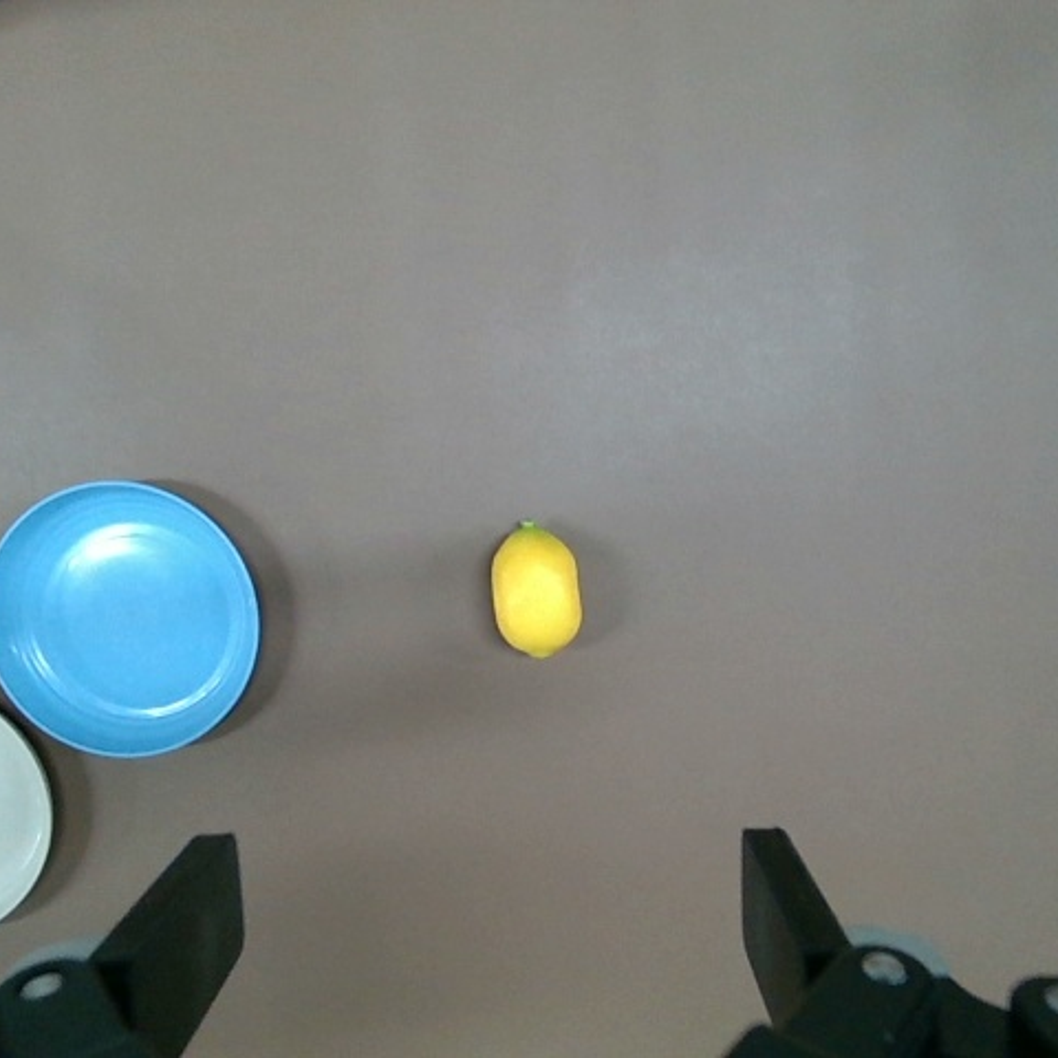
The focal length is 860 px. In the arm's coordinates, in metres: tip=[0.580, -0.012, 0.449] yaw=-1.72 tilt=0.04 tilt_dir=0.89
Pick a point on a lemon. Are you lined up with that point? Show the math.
Lemon: at (538, 591)
Going straight down, the gripper lands at: (549, 564)
Offset right in the picture ≈ -0.008 m
Offset up in the picture ≈ -0.017 m
Picture right, in the arm's axes = (cos(yaw), sin(yaw)) = (cos(-1.72), sin(-1.72)) = (-0.149, -0.989)
Picture up, in the arm's axes = (-sin(yaw), cos(yaw)) = (0.989, -0.149)
Move = offset right × picture right + offset up × picture up = -0.008 × (-0.149, -0.989) + (-0.017) × (0.989, -0.149) = (-0.016, 0.010) m
Target = tip + move = (0.580, -0.012) + (-0.016, 0.010) = (0.564, -0.002) m
Length of the move = √((-0.016)² + 0.010²) = 0.019 m
Lined up (within 0.02 m)? 0.019 < 0.02, so yes
